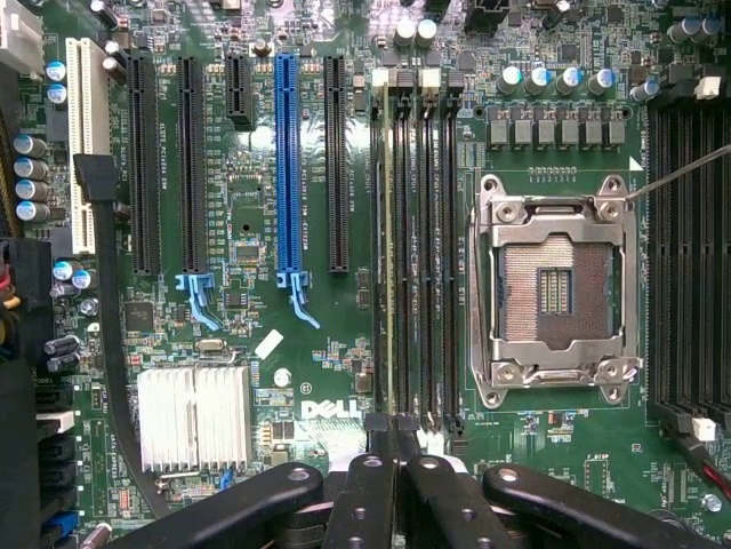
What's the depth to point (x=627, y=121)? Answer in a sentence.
The depth is 20cm.

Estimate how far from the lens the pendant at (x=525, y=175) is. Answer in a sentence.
This image doesn't seem to have a pendant in it.

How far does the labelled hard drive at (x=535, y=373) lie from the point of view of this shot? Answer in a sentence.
I can't see the labelled hard drive here.

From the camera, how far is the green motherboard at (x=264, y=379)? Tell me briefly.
About 20cm.

